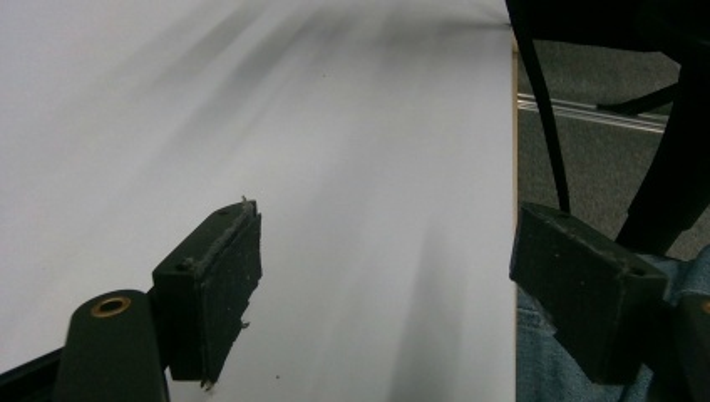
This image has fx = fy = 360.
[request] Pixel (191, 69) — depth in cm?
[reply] 25.4 centimetres.
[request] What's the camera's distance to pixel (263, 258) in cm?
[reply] 16.2 centimetres.
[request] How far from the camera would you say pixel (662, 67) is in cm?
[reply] 141.1 centimetres.
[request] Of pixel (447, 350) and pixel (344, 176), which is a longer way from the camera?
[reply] Pixel (344, 176).
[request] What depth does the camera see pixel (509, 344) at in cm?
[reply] 14.0 centimetres.
